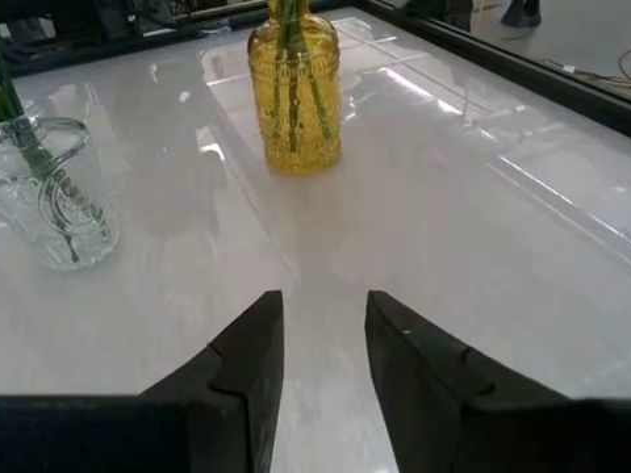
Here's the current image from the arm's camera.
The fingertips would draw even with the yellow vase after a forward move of 0.214 metres.
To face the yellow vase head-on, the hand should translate 0.005 metres left and 0.048 metres up.
